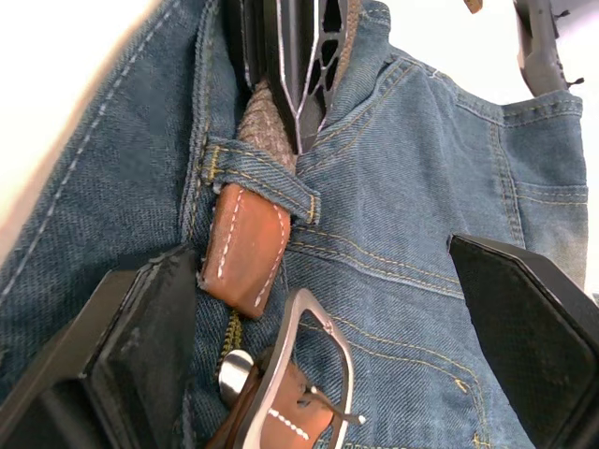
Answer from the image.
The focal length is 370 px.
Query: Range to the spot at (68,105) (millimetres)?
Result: 101 mm
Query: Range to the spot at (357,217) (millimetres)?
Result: 141 mm
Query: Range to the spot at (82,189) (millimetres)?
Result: 88 mm
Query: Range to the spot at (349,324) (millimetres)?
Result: 129 mm
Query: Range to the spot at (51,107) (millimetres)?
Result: 98 mm
